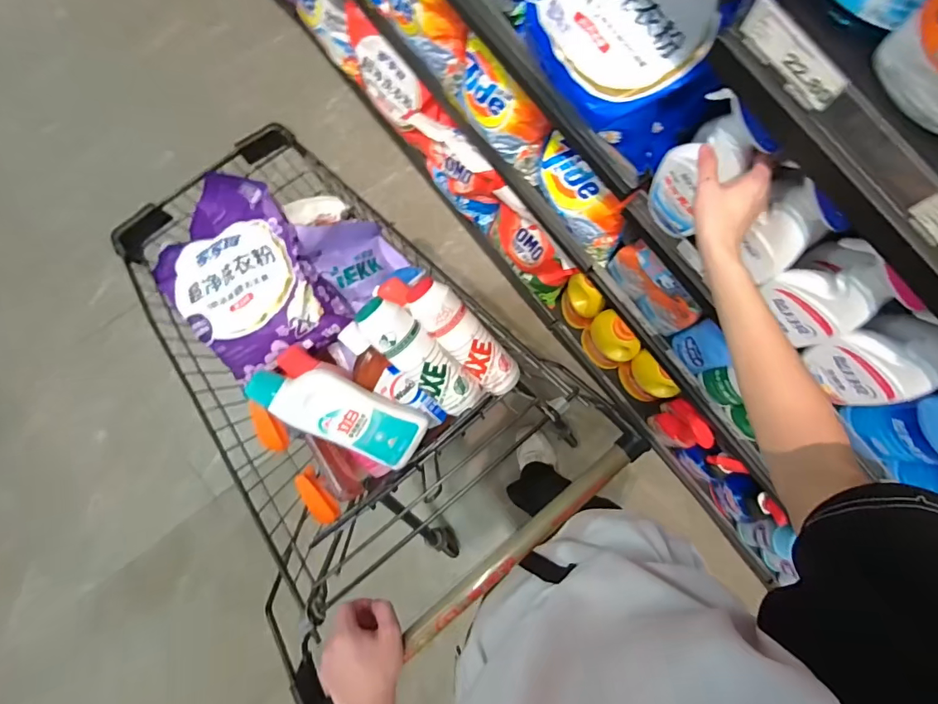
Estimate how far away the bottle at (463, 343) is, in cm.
71.9
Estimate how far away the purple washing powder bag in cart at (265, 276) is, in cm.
72.1
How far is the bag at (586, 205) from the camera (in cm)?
89.1
